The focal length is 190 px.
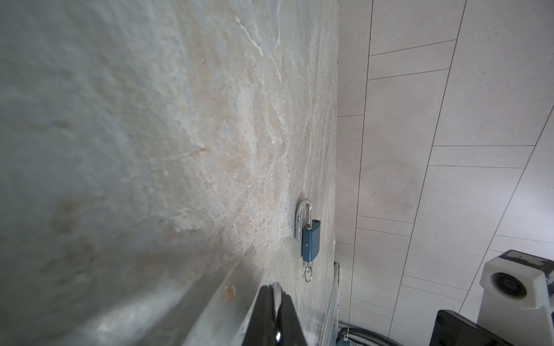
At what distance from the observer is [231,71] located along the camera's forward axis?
0.091 meters

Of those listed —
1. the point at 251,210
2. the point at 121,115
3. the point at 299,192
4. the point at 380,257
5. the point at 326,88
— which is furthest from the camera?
the point at 380,257

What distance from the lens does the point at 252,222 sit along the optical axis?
0.119 meters

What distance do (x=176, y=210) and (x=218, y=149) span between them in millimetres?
31

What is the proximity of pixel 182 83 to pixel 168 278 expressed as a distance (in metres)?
0.066

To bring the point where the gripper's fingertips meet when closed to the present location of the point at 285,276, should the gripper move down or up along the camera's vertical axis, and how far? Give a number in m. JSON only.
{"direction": "down", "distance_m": 0.031}

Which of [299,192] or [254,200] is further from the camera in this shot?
[299,192]

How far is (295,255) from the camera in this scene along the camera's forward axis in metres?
0.203

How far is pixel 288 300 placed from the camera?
0.277ft

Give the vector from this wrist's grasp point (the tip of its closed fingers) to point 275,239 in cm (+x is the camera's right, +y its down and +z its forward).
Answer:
(0.7, -1.0, 5.9)

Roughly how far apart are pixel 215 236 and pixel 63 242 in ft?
0.171

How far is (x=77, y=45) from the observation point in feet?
0.145

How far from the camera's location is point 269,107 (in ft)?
0.416

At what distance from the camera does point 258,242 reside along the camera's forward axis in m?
0.129

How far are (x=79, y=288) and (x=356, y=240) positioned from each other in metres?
0.592

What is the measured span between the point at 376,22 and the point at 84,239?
0.462 meters

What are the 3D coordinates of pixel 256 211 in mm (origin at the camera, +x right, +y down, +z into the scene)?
(-7, 16, 123)

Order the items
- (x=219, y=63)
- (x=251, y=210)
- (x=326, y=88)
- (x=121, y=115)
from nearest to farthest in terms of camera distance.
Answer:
(x=121, y=115) → (x=219, y=63) → (x=251, y=210) → (x=326, y=88)

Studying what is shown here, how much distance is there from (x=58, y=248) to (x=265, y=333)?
0.060 m

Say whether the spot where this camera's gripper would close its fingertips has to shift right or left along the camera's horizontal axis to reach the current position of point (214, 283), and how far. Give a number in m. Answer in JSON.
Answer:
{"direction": "left", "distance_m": 0.025}

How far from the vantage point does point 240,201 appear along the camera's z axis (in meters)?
0.106

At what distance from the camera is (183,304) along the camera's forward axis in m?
0.077

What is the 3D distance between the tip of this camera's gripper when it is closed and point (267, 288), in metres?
0.009

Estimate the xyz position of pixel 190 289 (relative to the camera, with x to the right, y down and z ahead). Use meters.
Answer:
(-0.032, 0.040, 0.080)

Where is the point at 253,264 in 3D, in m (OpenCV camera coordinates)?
(-0.009, 0.048, 0.124)

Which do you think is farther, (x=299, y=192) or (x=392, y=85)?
(x=392, y=85)

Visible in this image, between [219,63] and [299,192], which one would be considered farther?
[299,192]
